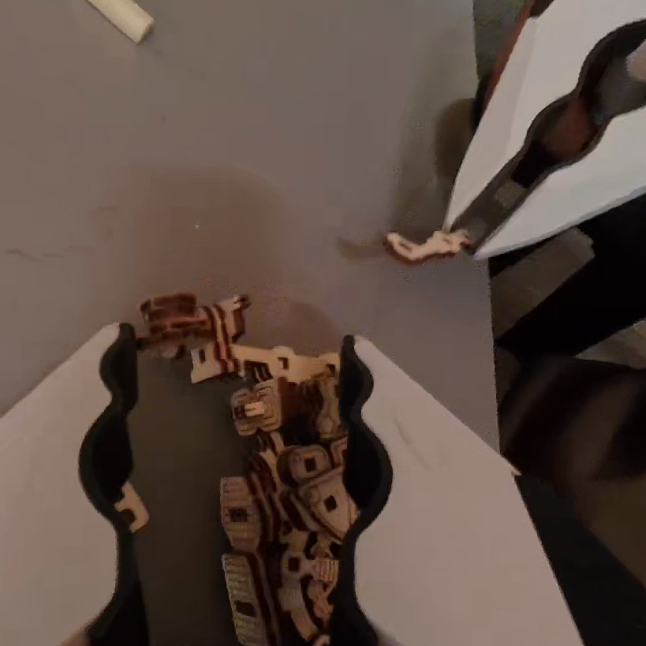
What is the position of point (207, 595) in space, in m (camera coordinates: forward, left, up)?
(0.151, 0.030, -0.070)

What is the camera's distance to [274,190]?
9.24 inches

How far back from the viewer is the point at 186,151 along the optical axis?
217 mm

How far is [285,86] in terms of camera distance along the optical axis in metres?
0.264

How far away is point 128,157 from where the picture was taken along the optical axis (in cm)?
20.0

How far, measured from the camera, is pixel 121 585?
70 mm

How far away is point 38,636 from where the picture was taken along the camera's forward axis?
0.062m

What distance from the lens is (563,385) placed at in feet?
1.105

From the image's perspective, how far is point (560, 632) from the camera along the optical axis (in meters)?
0.070

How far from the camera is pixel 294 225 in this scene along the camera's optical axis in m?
0.233
